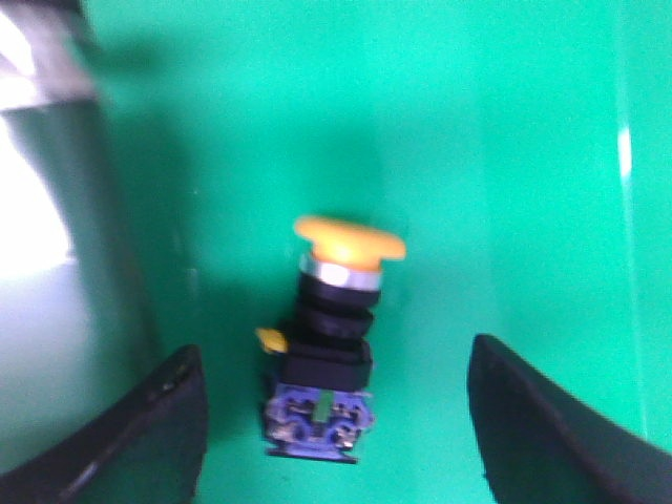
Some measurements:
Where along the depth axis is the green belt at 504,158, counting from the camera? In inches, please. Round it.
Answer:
About 8 inches
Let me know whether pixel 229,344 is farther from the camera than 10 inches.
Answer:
No
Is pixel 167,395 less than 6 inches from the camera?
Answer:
Yes
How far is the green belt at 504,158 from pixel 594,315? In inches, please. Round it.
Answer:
About 3 inches
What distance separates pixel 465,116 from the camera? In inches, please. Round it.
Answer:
About 8 inches
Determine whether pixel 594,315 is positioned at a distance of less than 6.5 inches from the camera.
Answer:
No
